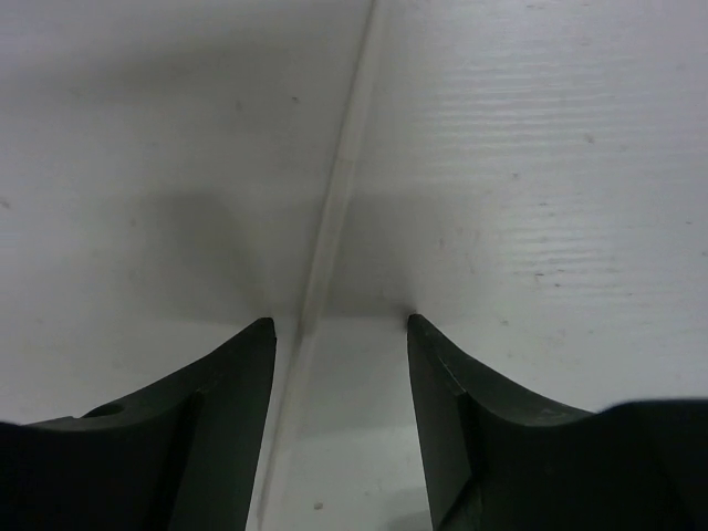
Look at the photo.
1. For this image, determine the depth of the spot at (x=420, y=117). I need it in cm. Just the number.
12
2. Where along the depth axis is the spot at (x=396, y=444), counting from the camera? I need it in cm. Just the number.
18
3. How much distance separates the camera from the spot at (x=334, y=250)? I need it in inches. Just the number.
5
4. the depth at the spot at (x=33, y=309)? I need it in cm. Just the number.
15
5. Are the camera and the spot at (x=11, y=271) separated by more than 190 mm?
No.
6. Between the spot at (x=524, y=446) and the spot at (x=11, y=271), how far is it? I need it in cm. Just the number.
16
